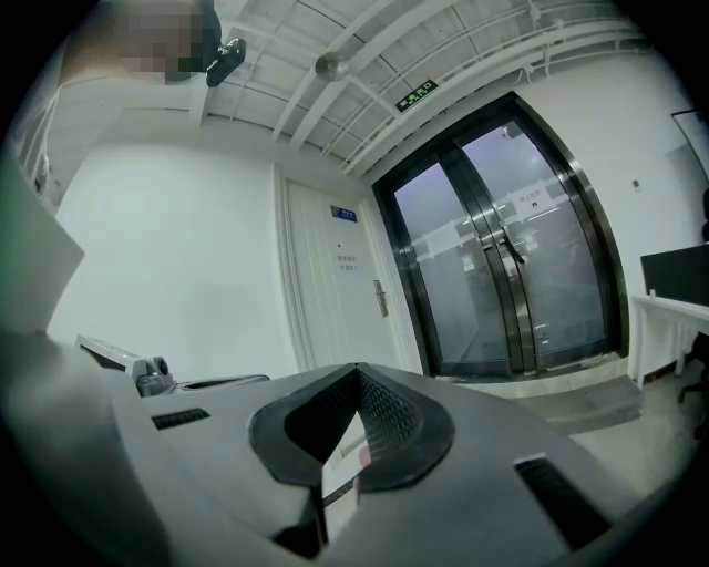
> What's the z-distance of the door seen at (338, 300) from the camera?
About 45.6 inches.
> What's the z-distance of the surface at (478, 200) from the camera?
About 46.5 inches.
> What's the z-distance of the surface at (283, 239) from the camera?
About 37.5 inches.
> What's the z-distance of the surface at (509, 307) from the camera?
About 42.2 inches.
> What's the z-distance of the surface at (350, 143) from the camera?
About 57.2 inches.
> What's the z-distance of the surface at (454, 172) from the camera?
About 50.3 inches.
